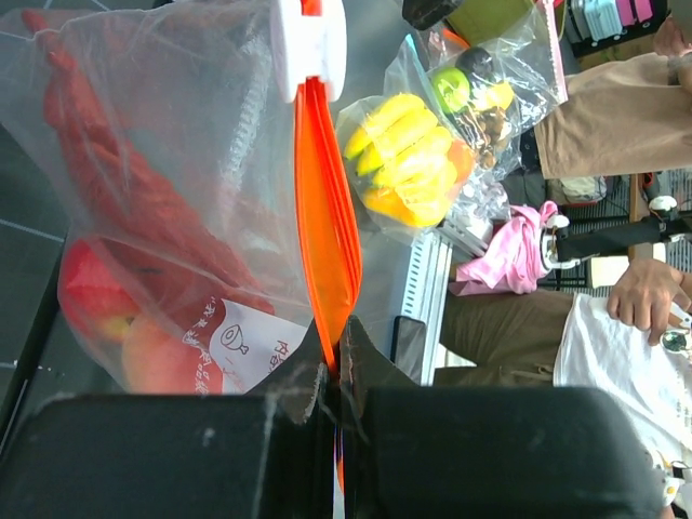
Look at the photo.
[request] Estimate the camera's range to the spot at pixel [576, 368].
[reply] Its depth is about 83.3 cm.
[request] distance the spot at pixel [545, 230] and the spot at pixel [35, 310]
[reply] Roughly 88.6 cm.
[request] Work out how far the spot at pixel [347, 362] is from the camera's viewpoint.
[reply] The spot at pixel [347, 362] sits about 9.7 cm away.
[request] Depth of the spot at pixel [542, 310] from the viewer?
[reply] The spot at pixel [542, 310] sits about 92.4 cm away.
[request] Calculate the distance from the spot at pixel [372, 330] to the spot at pixel [576, 368].
[reply] I get 47.3 cm.
[request] Between the spot at pixel [372, 330] and the spot at pixel [545, 230], what's closest to the camera?
[reply] The spot at pixel [372, 330], I think.
[request] At what distance from the camera does the spot at pixel [35, 310] appear?
[reply] Roughly 33.7 cm from the viewpoint.
[request] Please determine how far apart the spot at pixel [428, 213] and the spot at pixel [347, 362] are.
[reply] Looks like 52.4 cm.
